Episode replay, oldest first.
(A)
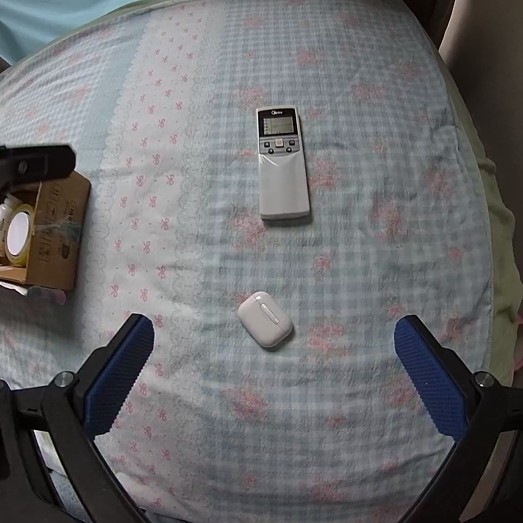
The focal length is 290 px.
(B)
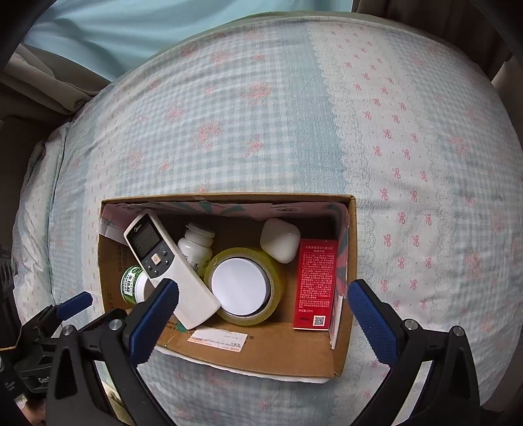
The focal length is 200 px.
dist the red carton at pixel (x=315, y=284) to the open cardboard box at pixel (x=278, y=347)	79 millimeters.
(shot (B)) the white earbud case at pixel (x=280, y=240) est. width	44 millimeters.
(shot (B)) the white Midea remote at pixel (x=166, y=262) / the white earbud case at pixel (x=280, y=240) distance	136 millimeters.
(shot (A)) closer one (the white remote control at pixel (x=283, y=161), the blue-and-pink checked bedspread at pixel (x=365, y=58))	The white remote control.
